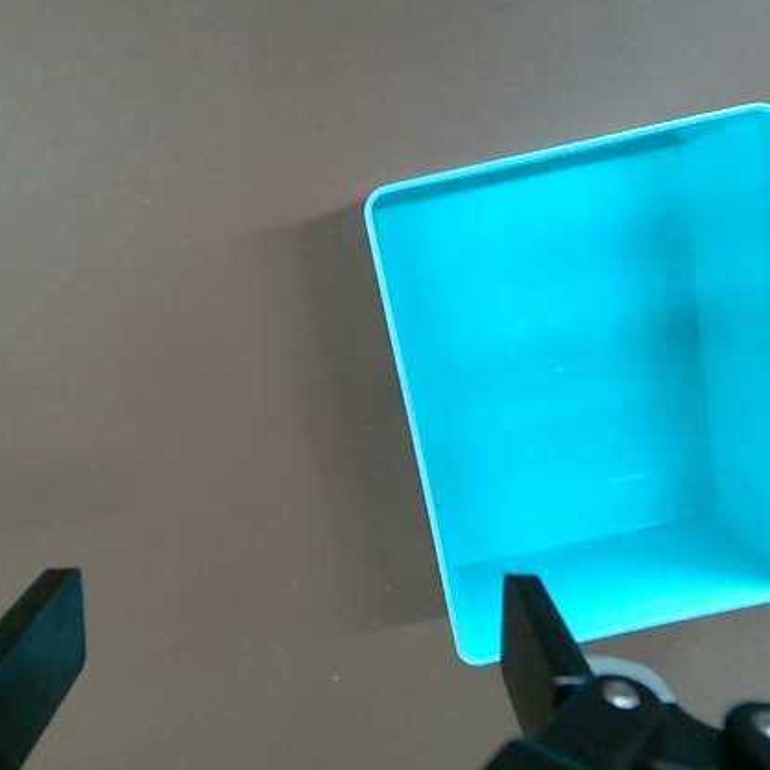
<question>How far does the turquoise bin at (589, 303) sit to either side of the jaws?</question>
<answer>right 19.2 centimetres</answer>
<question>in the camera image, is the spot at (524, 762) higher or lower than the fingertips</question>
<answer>lower</answer>
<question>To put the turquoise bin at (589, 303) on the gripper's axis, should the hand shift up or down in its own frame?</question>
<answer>up</answer>
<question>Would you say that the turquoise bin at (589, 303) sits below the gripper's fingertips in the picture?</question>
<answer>no</answer>
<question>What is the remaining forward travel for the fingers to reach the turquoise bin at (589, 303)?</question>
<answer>36.1 centimetres</answer>
